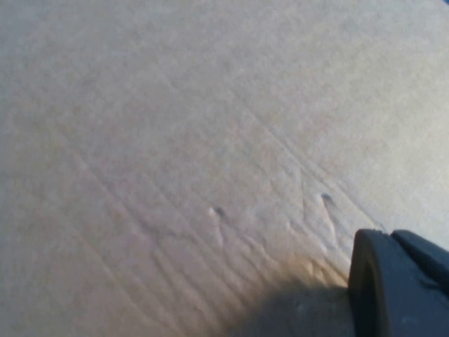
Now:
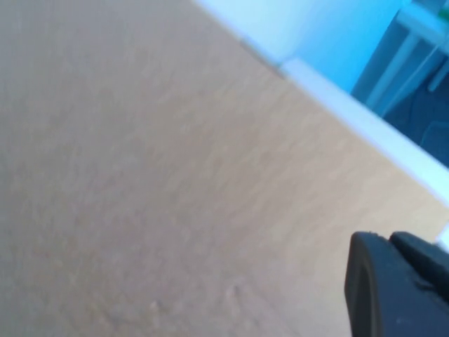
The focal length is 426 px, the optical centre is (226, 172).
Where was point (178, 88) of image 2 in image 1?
out of view
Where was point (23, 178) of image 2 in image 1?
[28, 41]
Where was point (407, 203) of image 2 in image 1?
out of view
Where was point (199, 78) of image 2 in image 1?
out of view
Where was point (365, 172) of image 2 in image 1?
out of view
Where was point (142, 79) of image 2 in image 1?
out of view
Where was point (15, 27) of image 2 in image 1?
out of view
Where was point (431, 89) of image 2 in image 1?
out of view
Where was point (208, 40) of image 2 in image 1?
out of view
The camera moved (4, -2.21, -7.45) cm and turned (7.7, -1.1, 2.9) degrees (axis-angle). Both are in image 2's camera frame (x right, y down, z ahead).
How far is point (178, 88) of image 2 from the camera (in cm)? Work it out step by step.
In image 1: out of view, so can't triangulate
Estimated depth ≈ 28.0 cm
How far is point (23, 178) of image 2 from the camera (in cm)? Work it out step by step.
In image 1: (28, 41)
Lens distortion: small
With the camera's turn undone = (28, 41) rotated by (-7.7, 1.1, -2.9) degrees = (39, 112)
Disparity in y = 112 − 178 = -66 px
Pixels from centre = 112 − 172 = -60 px
Depth = (focal length × move down − pixels from centre × move ahead) / disparity = (426 × (-2.21) − (-60) × (-7.45)) / (-66) = (-941.46 − 447) / (-66) = -1388.46 / (-66) = 21.0 cm
